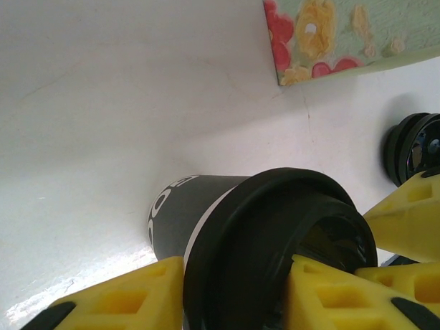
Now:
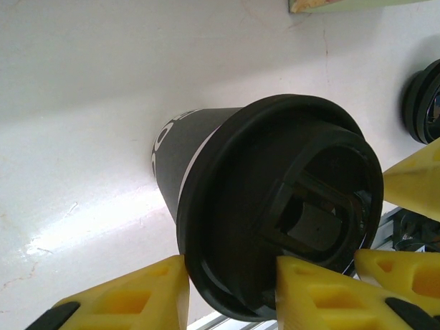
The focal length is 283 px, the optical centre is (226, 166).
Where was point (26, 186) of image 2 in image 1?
[23, 264]
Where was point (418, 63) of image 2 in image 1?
[392, 119]
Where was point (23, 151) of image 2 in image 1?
[22, 230]
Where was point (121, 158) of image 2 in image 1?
[119, 229]
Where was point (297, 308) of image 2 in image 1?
on the gripper
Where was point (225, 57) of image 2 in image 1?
[216, 127]
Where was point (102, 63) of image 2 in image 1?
[102, 141]
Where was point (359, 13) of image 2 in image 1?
[334, 80]
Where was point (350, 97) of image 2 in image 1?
[334, 154]
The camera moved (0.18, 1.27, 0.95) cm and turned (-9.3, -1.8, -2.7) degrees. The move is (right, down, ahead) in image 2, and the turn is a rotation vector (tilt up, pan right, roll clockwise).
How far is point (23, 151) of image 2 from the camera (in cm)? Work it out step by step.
In image 1: (22, 230)
Lens distortion: small
Without the rotation = (22, 230) rotated by (9.3, 1.8, 2.7) degrees = (37, 173)
Parallax in y = 173 - 151 = 22 px
Pixels from centre = 173 - 166 = 7 px
Depth = (focal length * move down - pixels from centre * move ahead) / parallax = (283 * 1.27 - 7 * 0.95) / 22 = (359.41 - 6.65) / 22 = 352.76 / 22 = 16.0 cm
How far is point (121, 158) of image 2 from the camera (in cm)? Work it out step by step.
In image 1: (119, 229)
Lens distortion: small
Without the rotation = (119, 229) rotated by (9.3, 1.8, 2.7) degrees = (129, 177)
Parallax in y = 177 - 158 = 19 px
Pixels from centre = 177 - 166 = 11 px
Depth = (focal length * move down - pixels from centre * move ahead) / parallax = (283 * 1.27 - 11 * 0.95) / 19 = (359.41 - 10.45) / 19 = 348.96 / 19 = 18.4 cm
